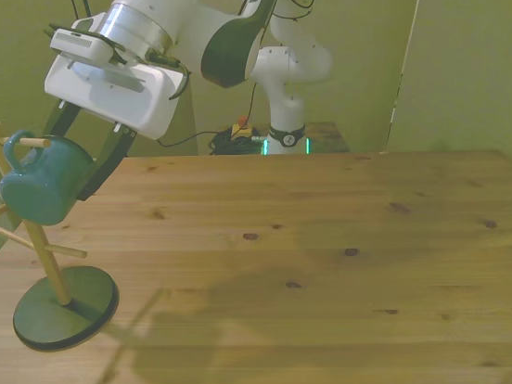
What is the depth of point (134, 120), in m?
0.397
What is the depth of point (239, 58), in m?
0.498
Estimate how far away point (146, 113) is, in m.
0.392
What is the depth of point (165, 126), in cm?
41.1
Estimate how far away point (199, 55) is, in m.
0.505
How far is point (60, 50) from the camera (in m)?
0.471
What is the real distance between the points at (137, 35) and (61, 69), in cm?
12.5
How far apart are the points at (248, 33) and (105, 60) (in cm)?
19.1
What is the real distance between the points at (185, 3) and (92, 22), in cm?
11.5
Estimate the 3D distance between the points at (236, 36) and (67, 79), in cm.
22.5
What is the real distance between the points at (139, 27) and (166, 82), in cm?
7.9
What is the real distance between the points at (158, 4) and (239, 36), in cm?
11.6
